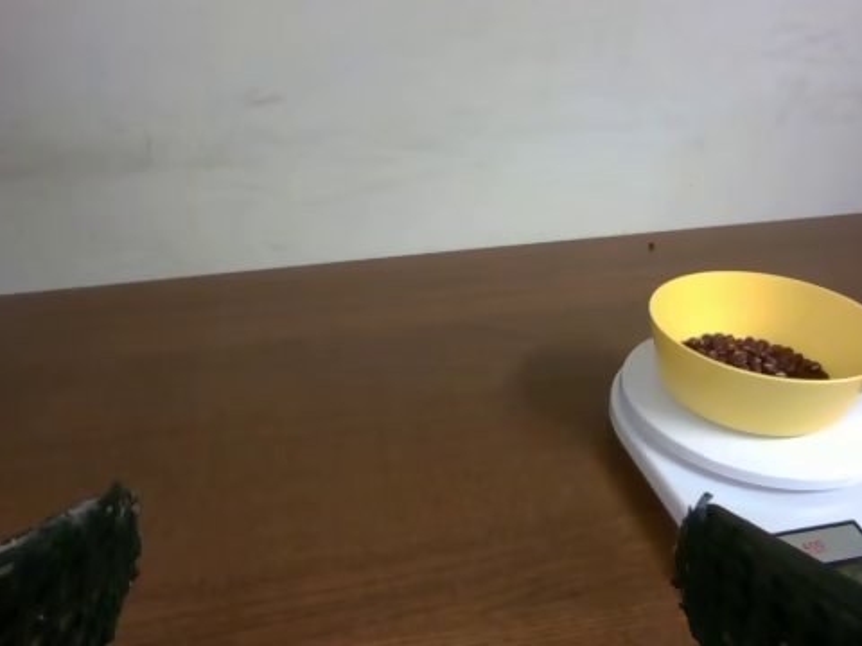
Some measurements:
Prompt: Measured only along the gripper's pointing direction, how far away from the fingertips is the scale near [850, 490] in centimetres?
Response: 15.2 cm

Prompt: The yellow bowl near [742, 304] on the left side of the tool? Write 1 for yes and 0 for no.
Response: 0

Prompt: How much more must the gripper move forward for its fingers to be level with the yellow bowl near [742, 304] in centimetres?
Response: 26.9 cm

Prompt: Relative to my fingertips, how far to the side is the scale near [850, 490] in centimetres?
Response: Right 21.7 cm

